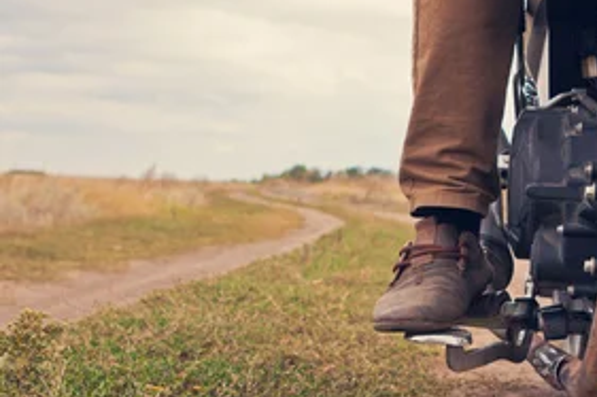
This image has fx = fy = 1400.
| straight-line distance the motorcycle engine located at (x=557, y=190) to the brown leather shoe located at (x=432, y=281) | 0.16 metres |
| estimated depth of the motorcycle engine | 1.45 metres |
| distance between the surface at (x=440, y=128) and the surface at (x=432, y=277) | 0.15 metres |
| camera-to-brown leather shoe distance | 1.42 metres |
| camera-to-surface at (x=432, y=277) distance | 1.42 metres |
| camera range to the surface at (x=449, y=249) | 1.45 metres |
